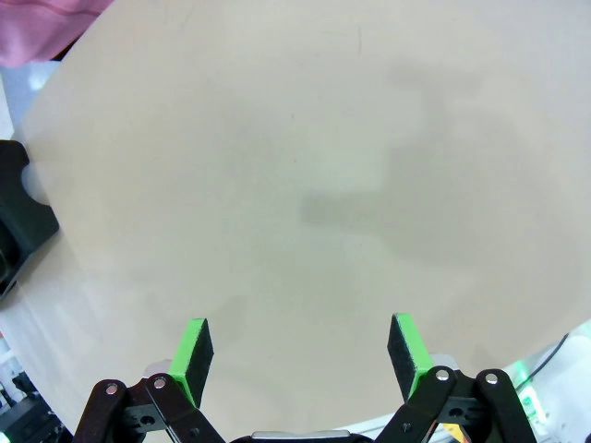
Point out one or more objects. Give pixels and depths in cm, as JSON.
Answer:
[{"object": "stand", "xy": [19, 217], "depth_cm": 33.5}]

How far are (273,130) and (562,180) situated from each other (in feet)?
0.919

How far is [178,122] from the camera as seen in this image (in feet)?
1.034

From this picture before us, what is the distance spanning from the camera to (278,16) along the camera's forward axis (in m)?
0.268

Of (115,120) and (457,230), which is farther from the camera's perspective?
(115,120)

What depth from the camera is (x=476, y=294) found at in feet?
0.950

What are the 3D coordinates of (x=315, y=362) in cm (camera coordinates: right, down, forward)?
(2.0, 15.2, 34.7)

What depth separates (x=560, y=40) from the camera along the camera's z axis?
210 mm

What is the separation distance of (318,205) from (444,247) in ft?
0.405

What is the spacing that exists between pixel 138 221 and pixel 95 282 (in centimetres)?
13.2

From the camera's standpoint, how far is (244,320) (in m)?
0.353

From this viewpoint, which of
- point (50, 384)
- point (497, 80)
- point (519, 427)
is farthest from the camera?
point (50, 384)

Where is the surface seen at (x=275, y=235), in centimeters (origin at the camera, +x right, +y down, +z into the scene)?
(-2.1, 1.1, 32.1)

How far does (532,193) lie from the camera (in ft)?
0.836

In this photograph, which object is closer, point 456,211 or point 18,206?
point 456,211

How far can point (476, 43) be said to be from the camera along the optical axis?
0.236 m

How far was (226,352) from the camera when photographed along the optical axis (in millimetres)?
370

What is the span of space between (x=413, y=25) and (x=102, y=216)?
0.397 meters
